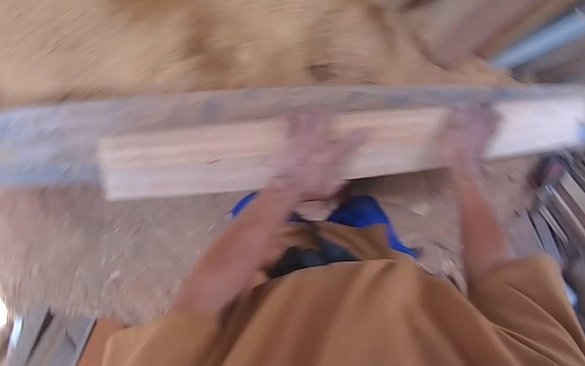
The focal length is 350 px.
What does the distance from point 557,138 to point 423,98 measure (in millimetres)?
370

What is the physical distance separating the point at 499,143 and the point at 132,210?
130.2 centimetres

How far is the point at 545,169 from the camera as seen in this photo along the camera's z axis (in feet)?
4.333

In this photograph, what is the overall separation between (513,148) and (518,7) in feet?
1.638

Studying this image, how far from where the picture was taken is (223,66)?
2.651 feet

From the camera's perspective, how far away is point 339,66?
97.4cm

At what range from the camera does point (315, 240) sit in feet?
1.787

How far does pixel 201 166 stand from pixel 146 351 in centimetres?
35.2

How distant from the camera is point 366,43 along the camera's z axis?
38.76 inches

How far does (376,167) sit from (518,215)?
1336 millimetres

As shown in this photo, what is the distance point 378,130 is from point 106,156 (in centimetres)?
48.4

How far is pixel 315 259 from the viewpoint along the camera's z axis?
478 millimetres

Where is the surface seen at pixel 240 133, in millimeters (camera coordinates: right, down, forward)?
(-91, -85, 590)

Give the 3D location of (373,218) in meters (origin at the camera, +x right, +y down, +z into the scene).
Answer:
(0.185, 0.084, 0.785)

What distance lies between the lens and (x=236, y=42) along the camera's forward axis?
0.790 m

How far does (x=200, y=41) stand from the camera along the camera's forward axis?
74.4cm

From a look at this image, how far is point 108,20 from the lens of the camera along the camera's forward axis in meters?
0.637

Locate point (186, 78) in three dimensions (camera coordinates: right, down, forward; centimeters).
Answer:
(-25.3, -24.1, 76.6)
